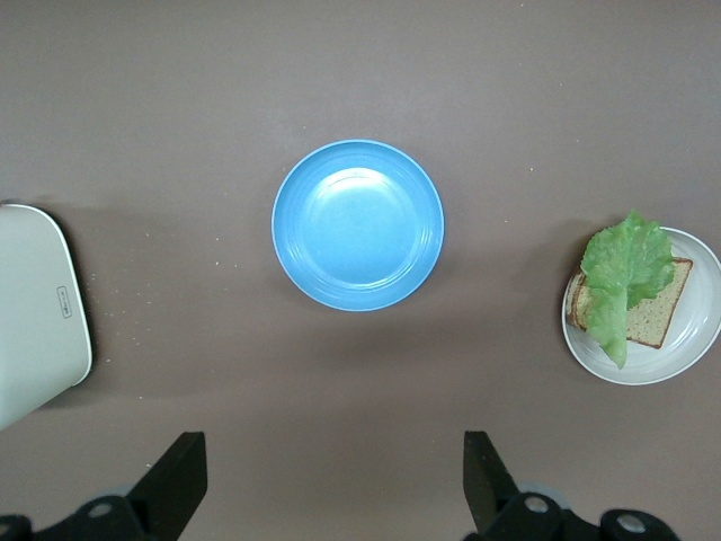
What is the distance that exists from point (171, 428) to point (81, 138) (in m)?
0.383

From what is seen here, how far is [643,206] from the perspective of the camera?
51.8cm

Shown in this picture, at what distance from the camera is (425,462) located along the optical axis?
0.588 m

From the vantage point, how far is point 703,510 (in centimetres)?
59.8

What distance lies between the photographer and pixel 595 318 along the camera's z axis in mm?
476

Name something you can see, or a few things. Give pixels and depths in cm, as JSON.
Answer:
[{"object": "blue plate", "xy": [358, 225], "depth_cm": 52.0}]

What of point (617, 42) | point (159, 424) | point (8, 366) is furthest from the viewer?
point (159, 424)

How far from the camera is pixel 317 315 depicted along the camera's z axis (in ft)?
1.803

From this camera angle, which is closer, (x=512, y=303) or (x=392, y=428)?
(x=512, y=303)

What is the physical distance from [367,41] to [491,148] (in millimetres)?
185

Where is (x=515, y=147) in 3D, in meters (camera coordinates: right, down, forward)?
(0.176, -0.149, 0.506)

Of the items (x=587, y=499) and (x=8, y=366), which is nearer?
(x=8, y=366)

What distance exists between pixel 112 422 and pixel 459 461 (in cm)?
47.1

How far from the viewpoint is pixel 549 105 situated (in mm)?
496

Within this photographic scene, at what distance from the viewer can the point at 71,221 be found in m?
0.529

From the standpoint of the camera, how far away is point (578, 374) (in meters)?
0.561

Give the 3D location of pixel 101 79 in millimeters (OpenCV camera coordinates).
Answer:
(-301, -225, 496)

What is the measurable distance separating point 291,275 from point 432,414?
26.0 cm
